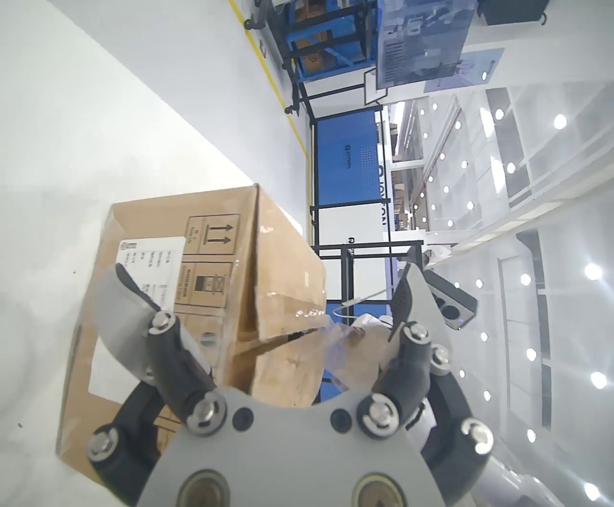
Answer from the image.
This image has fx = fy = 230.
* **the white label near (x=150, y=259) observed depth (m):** 0.190
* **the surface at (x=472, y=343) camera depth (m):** 4.692
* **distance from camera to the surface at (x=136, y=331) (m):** 0.073
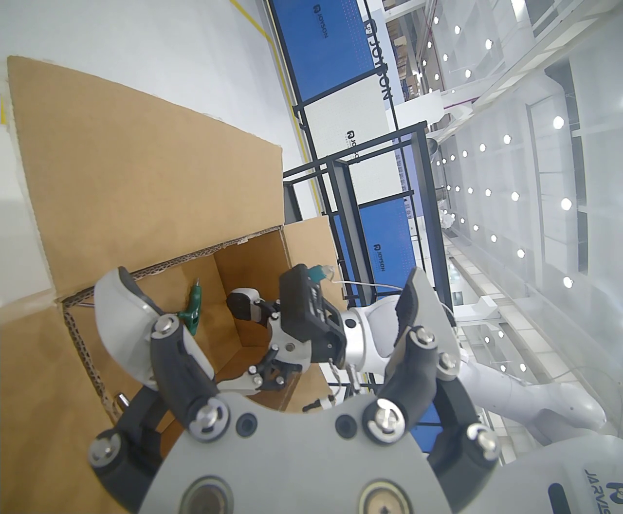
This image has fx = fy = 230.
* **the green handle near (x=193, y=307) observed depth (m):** 0.362
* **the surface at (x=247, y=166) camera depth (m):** 0.260
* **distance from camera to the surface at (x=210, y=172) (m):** 0.208
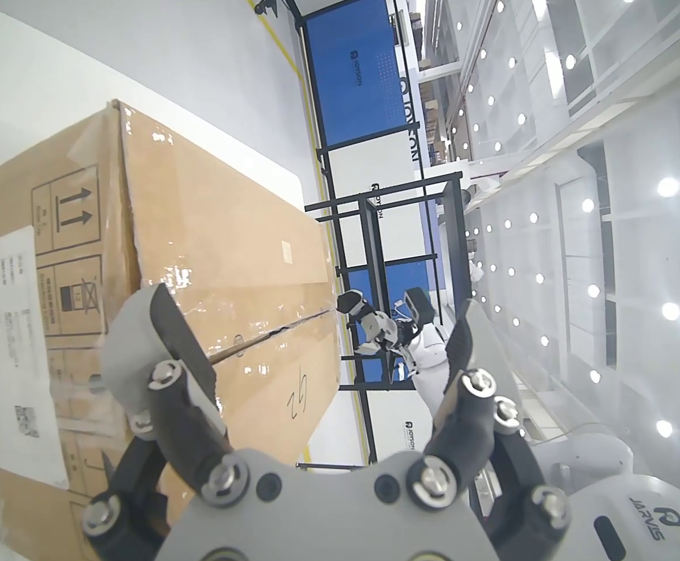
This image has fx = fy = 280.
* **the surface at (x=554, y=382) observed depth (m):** 5.038
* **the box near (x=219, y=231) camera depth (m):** 0.161
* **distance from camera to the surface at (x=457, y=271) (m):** 1.095
